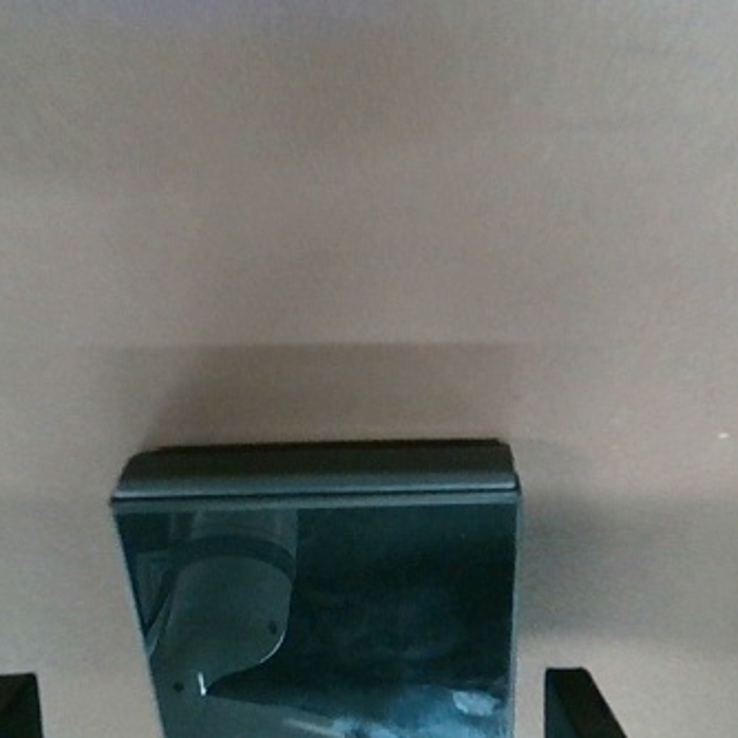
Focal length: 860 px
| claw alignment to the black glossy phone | right 0.6 cm, then up 1.7 cm |
